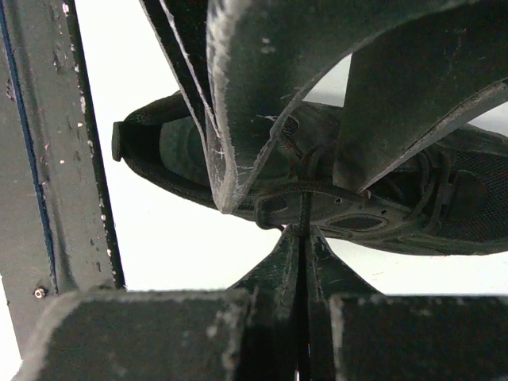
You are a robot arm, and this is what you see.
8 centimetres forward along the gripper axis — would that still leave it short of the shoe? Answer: No.
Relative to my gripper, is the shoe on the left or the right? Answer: Right.
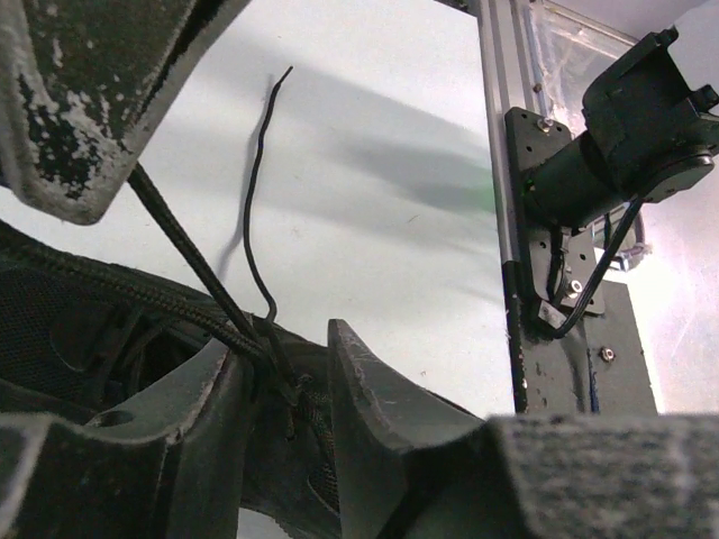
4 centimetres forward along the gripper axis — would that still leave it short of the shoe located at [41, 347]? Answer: No.
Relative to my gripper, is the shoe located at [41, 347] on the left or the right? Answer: Left.
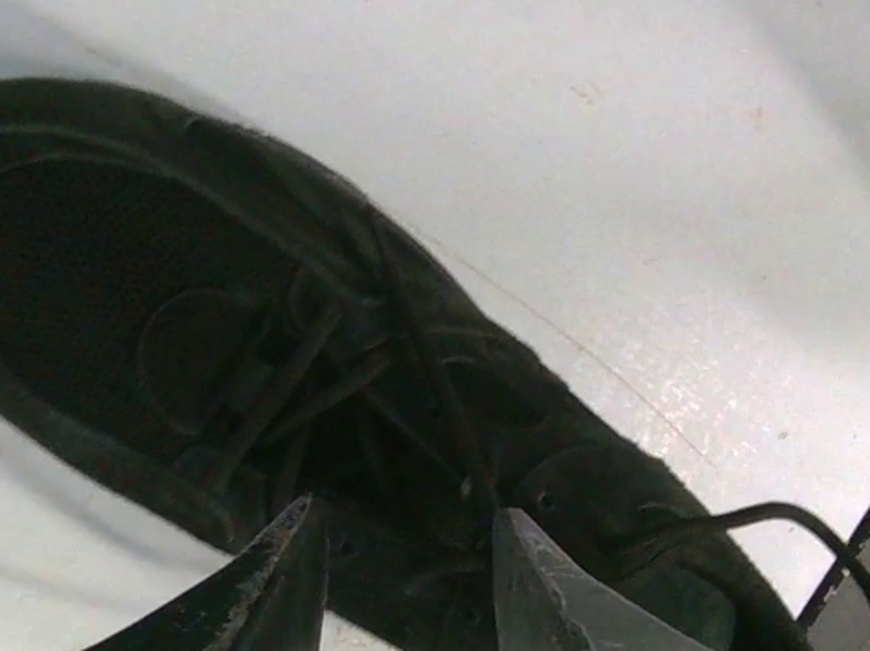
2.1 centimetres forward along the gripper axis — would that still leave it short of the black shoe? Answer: Yes.
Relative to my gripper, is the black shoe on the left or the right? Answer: Left.
